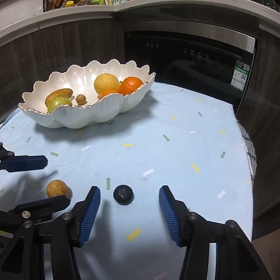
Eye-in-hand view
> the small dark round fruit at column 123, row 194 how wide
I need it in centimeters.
2.2
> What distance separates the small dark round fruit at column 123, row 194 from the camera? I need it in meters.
0.135
